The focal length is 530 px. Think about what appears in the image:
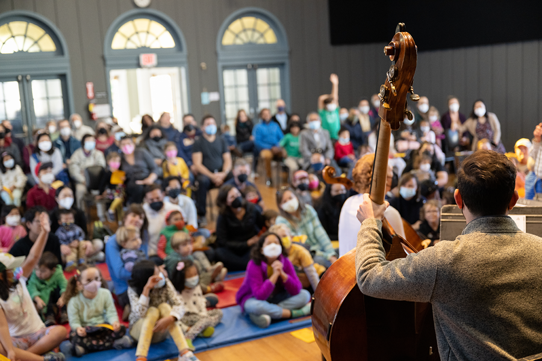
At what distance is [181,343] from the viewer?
12.1 ft

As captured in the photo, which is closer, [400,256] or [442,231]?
[400,256]

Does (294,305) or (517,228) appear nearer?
(517,228)

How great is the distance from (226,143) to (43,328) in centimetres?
459

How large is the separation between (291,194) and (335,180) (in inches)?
104

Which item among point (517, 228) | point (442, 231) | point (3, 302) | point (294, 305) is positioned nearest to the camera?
point (517, 228)

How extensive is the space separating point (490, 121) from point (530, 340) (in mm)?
8651

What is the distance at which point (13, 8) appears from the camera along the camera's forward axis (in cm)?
988

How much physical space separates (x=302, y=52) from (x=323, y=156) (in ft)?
18.5

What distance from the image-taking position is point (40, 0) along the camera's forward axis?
10.1 m

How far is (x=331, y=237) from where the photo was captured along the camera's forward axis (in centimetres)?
594

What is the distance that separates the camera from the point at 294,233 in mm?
5203

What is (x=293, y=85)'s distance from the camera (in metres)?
12.9

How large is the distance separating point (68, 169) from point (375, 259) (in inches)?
261

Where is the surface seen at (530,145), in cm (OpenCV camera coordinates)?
(229, -31, 470)

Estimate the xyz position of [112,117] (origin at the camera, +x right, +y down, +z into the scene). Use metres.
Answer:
(-3.14, -1.26, 10.58)

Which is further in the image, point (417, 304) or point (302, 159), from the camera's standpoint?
point (302, 159)

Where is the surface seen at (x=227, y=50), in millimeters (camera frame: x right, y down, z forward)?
(-968, -2931, 11984)

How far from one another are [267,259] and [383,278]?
9.17ft

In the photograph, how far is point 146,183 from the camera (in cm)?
672

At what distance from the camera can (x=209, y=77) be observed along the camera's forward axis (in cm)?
1183

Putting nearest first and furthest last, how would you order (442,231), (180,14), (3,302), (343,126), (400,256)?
1. (400,256)
2. (442,231)
3. (3,302)
4. (343,126)
5. (180,14)

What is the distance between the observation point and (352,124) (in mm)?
9922
